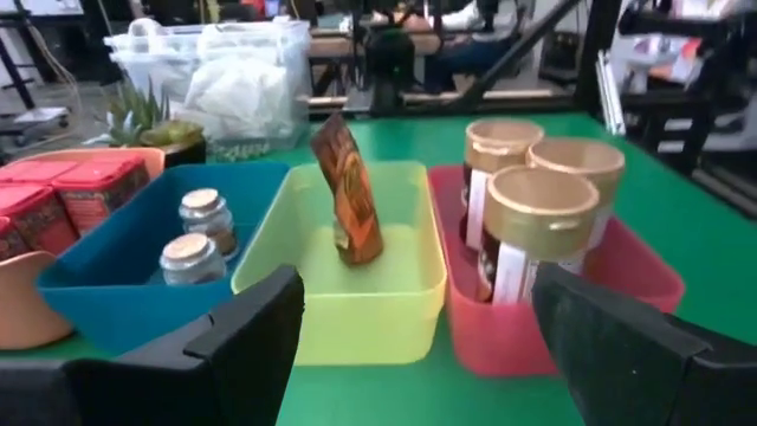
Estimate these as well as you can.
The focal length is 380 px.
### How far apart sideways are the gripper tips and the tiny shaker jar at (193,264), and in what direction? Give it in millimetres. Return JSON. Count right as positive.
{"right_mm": -150}

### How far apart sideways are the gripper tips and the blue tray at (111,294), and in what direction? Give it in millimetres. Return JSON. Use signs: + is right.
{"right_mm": -176}

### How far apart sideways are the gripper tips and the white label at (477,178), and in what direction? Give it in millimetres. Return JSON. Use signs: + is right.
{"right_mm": 63}

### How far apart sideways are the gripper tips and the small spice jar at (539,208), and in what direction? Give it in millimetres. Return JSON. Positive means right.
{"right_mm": 71}

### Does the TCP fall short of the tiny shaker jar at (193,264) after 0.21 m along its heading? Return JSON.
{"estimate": false}

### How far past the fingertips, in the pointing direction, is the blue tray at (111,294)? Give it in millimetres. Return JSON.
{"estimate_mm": 105}

